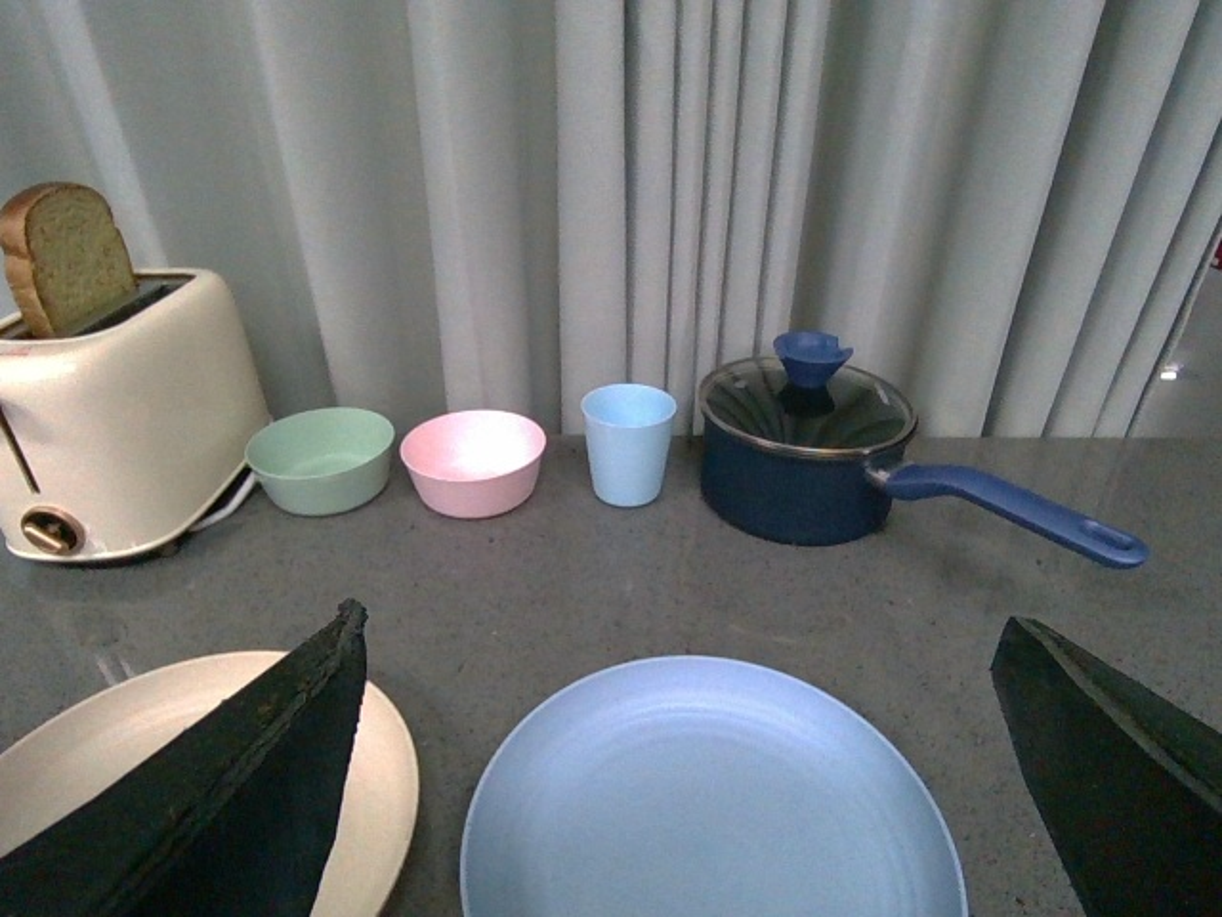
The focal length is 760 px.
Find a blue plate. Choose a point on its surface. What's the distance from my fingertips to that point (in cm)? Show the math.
Where the fingertips would meet: pixel (671, 638), depth ~ 10.0 cm
Blue plate: pixel (709, 791), depth ~ 38.7 cm
Forward = object depth - fingertip depth = 38.7 - 10.0 = 28.7 cm
Right of the fingertips ~ 4.2 cm
Down from the fingertips ~ 14.3 cm
Distance = sqrt(forward**2 + right**2 + down**2) = sqrt(28.7**2 + 4.2**2 + 14.3**2) = 32.3 cm
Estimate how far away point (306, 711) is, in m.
0.08
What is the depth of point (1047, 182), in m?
0.59
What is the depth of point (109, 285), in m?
0.58
